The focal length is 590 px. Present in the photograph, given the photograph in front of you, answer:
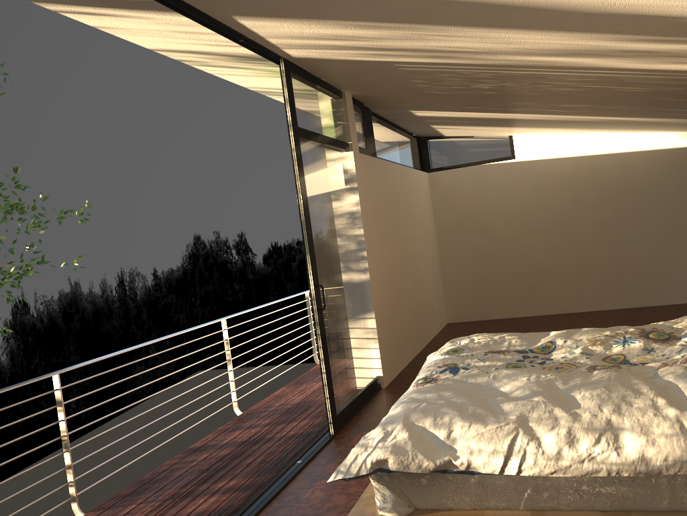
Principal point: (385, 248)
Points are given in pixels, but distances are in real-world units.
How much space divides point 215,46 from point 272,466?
2.53 meters

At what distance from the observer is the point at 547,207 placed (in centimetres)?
733

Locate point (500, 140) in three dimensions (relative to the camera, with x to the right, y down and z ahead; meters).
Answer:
(1.46, -1.37, 7.52)

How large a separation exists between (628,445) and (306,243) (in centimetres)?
243

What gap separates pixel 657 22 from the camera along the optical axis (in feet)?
9.72

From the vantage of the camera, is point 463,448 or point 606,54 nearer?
point 463,448

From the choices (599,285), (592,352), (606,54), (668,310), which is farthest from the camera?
(599,285)

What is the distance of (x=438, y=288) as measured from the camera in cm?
747

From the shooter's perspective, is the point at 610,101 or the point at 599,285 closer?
the point at 610,101

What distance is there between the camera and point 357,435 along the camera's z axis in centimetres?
384

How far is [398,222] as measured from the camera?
600cm

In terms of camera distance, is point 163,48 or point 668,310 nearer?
point 163,48

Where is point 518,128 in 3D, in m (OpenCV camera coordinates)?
(1.54, -1.39, 6.85)

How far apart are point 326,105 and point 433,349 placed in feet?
9.53

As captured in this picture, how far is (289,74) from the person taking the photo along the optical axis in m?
3.89

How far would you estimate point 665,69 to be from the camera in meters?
3.92

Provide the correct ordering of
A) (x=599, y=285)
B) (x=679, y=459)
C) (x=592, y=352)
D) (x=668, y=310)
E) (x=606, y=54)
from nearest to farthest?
(x=679, y=459) < (x=592, y=352) < (x=606, y=54) < (x=668, y=310) < (x=599, y=285)

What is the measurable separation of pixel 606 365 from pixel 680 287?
5.17m

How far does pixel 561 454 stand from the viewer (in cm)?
196

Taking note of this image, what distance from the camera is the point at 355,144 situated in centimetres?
495

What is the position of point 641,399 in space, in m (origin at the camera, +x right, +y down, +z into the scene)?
(0.88, 0.52, 2.04)

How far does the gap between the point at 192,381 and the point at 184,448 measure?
38.5 feet

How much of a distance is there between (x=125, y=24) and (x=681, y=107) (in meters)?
4.56
